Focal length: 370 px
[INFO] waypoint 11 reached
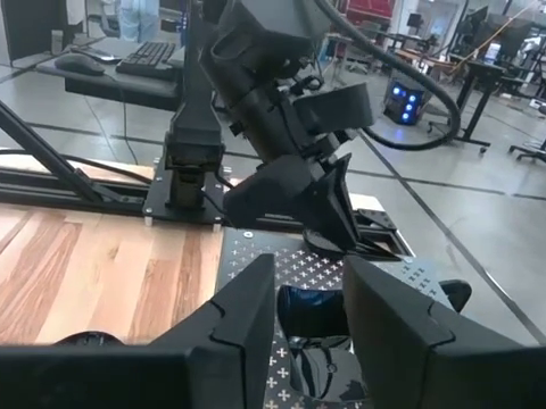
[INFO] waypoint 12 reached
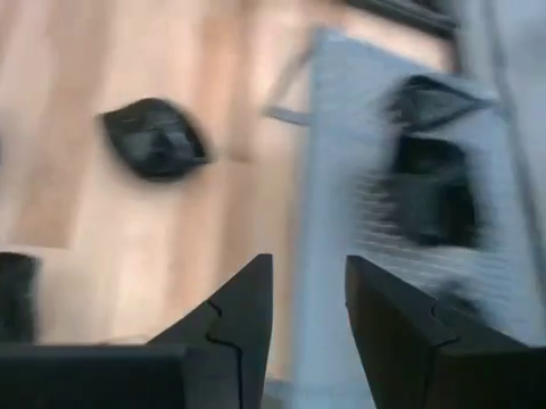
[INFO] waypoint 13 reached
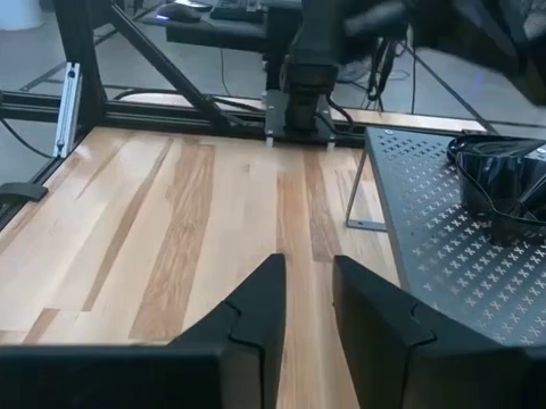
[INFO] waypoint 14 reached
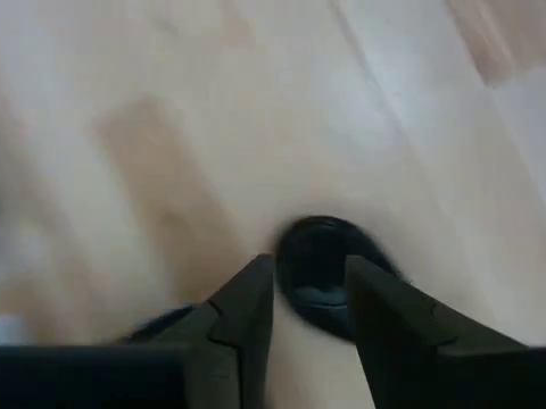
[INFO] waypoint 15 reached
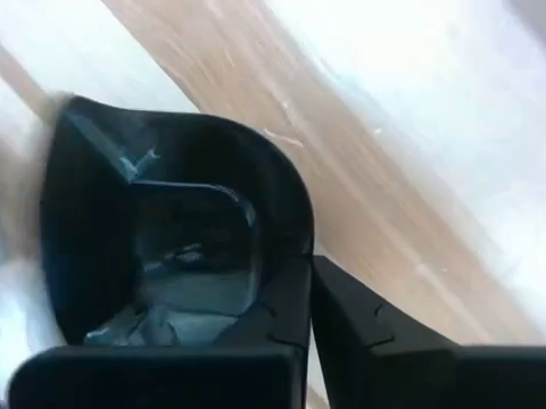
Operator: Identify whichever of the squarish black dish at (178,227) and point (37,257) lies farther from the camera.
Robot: point (37,257)
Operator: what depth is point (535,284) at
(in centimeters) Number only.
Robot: 11.5
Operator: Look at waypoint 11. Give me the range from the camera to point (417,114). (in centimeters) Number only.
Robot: 521.1
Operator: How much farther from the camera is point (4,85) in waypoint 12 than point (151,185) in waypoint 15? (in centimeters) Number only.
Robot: 23.0
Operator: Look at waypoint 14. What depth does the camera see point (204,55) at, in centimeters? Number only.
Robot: 18.8
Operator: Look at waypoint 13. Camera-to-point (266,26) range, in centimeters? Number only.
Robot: 106.4
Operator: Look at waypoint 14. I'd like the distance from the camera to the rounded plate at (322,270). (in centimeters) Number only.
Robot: 17.6
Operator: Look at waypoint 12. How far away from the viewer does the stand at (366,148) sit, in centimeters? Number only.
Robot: 29.7
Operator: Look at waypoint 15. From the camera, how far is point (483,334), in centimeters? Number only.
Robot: 12.1
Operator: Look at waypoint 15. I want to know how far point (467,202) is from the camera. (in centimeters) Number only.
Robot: 11.4
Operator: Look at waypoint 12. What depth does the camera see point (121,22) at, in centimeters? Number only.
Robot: 40.9
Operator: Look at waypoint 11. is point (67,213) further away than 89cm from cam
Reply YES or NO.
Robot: NO
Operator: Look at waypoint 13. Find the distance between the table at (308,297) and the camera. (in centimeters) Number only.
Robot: 39.2
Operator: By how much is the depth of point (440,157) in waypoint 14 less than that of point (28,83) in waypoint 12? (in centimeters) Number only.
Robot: 17.7
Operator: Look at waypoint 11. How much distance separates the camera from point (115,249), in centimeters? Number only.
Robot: 52.5
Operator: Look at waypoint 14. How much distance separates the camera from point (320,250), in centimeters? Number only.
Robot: 17.7
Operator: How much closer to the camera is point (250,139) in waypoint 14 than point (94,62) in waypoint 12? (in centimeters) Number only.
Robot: 19.8
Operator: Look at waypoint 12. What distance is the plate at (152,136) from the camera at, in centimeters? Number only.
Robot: 35.6
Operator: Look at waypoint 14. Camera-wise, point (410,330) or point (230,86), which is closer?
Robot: point (410,330)
